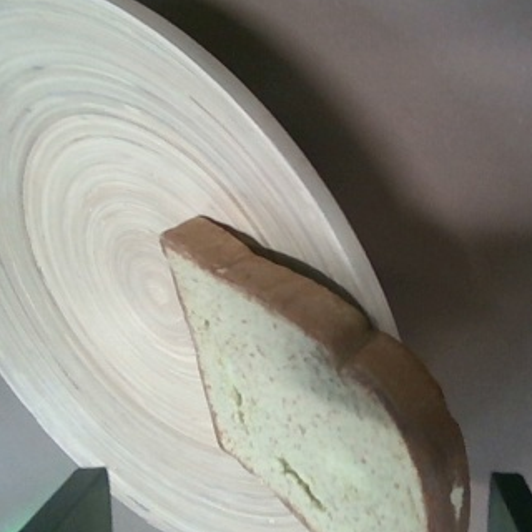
Forward distance along the gripper's axis, fingertips to the plate seen at (47, 167)? Report lengths in cm. Spell it out. Answer: Fifteen centimetres.
Is the plate seen at (47, 167) right of the gripper or left of it? Answer: Left.
